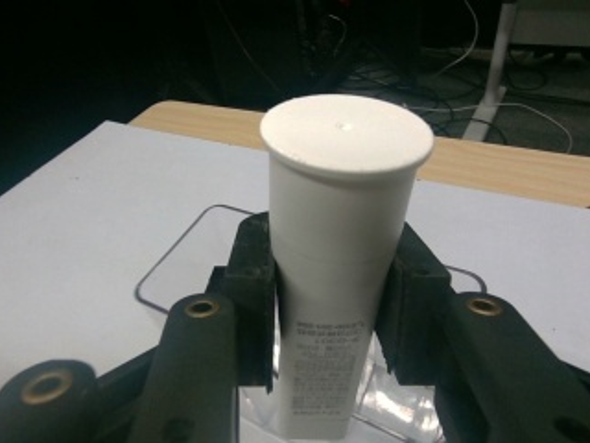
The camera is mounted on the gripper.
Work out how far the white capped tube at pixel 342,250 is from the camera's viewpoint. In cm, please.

7.3

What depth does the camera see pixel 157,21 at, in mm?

1345

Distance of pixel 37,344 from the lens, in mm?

275

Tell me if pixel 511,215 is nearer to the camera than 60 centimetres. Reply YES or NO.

YES

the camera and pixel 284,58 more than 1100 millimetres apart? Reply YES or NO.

YES

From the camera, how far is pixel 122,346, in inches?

10.5

